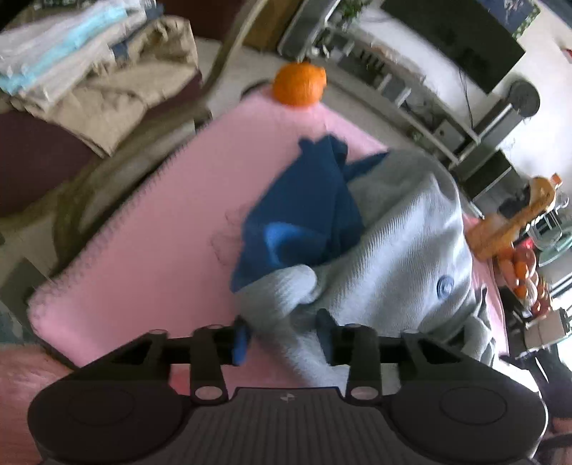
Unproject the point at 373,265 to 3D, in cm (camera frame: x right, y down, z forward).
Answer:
(5.6, 0.8, 17.4)

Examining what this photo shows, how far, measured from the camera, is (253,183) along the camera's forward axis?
291 mm

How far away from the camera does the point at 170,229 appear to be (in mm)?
216

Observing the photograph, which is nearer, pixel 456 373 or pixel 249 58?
pixel 456 373

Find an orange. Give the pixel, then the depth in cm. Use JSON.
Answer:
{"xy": [299, 84], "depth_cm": 38.5}

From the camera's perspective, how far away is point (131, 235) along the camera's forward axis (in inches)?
7.68

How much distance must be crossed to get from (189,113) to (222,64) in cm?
11.4

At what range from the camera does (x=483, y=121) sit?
1.69m

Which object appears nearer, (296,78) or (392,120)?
(296,78)

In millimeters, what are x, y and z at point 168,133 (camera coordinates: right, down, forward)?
(-144, -142, 271)

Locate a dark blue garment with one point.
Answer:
[304,218]

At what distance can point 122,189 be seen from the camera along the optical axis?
0.22m

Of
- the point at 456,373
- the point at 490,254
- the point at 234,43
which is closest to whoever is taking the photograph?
the point at 456,373

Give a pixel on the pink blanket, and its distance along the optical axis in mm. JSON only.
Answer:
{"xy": [154, 251], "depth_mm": 199}

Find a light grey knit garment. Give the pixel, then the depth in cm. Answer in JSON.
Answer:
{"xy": [394, 243], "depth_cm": 18.1}

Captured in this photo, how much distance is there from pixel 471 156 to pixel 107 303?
2.59 metres

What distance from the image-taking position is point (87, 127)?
0.16m

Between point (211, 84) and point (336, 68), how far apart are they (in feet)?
6.47

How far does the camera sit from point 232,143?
1.027 feet

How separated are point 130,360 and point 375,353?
3.23 inches

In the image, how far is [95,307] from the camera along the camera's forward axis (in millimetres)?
153
